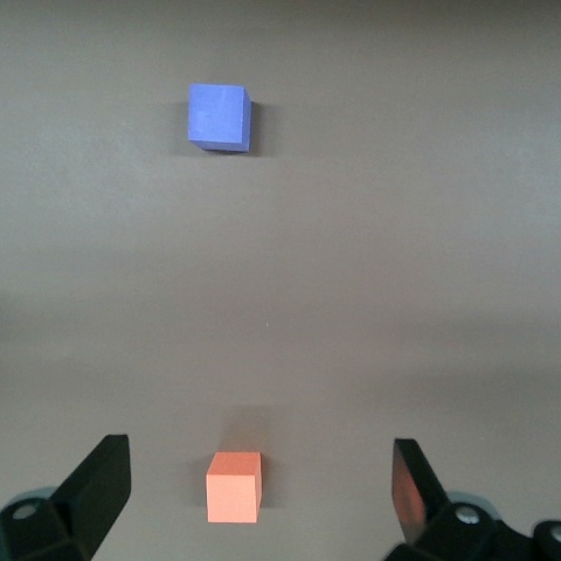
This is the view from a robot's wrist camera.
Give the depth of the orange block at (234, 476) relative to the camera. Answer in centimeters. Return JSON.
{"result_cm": 54.5}
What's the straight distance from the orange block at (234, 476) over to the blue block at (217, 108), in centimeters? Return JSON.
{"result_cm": 42.6}
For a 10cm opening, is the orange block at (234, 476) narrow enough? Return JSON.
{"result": true}
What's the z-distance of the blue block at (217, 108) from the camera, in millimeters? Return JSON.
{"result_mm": 486}
